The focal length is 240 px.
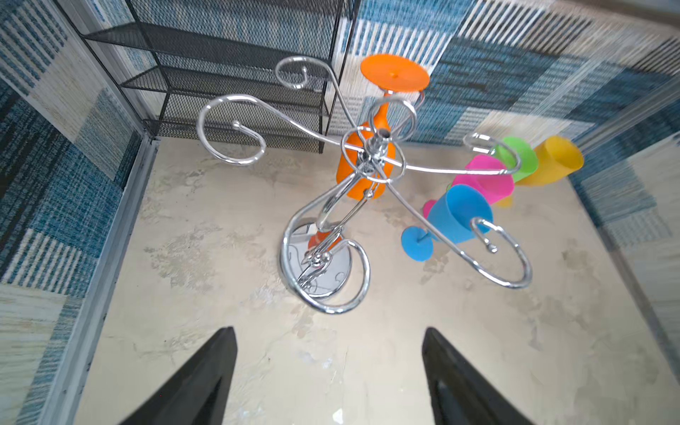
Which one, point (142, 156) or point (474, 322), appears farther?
point (142, 156)

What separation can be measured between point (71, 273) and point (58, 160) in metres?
0.18

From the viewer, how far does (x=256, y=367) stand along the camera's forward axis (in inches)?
15.30

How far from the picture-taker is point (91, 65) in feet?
1.40

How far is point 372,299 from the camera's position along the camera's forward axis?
0.46 meters

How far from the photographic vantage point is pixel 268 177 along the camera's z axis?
54.3 centimetres

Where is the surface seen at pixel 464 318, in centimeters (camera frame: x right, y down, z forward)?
(27.8, 21.3, 47.8)

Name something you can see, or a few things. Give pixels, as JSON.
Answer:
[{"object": "orange wine glass", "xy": [395, 72]}]

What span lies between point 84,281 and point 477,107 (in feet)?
2.99

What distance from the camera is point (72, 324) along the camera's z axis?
16.14 inches

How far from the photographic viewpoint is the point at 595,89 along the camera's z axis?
1.874 feet

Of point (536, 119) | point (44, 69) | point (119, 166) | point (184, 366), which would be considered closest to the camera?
point (184, 366)

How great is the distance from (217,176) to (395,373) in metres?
0.50

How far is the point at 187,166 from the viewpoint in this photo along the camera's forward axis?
0.52m

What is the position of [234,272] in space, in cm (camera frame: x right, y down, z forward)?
(-17.2, 11.7, 44.4)

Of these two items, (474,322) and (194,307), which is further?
(474,322)

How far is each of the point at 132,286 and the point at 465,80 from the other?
0.77m

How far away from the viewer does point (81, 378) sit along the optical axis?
14.26 inches
